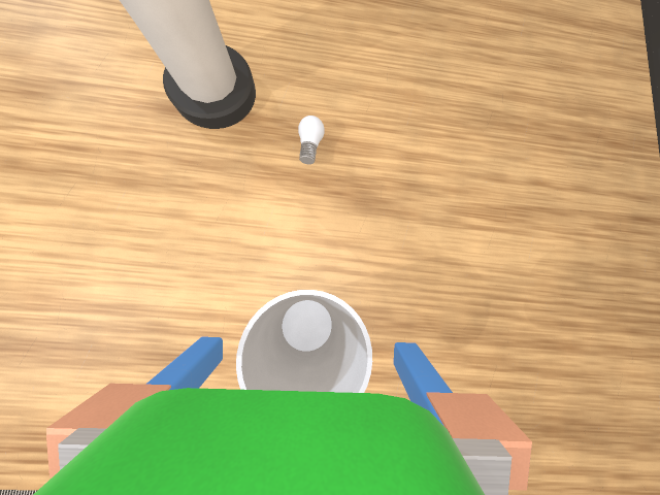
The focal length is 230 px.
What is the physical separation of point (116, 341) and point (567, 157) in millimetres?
543

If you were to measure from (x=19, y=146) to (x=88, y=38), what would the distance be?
13.8cm

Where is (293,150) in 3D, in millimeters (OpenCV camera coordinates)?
(-41, -109, 262)

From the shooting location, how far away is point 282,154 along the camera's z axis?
26.0 centimetres

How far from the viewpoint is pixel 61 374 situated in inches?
8.39

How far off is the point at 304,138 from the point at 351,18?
18.8cm

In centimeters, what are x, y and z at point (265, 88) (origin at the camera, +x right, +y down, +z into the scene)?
(-7.4, -18.3, 26.9)

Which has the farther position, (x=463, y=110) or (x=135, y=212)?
(x=463, y=110)

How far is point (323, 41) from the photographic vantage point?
284mm

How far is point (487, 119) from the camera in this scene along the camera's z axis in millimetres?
290

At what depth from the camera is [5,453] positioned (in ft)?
0.662

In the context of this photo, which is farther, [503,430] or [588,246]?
[588,246]

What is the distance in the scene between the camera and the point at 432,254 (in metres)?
0.260

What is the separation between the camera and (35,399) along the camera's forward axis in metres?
0.209

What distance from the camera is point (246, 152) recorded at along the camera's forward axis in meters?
0.257

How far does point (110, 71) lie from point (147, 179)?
132 millimetres

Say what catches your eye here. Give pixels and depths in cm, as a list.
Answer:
- bulb [309, 137]: 24.1 cm
- cup [305, 345]: 23.2 cm

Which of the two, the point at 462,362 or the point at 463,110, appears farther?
the point at 463,110
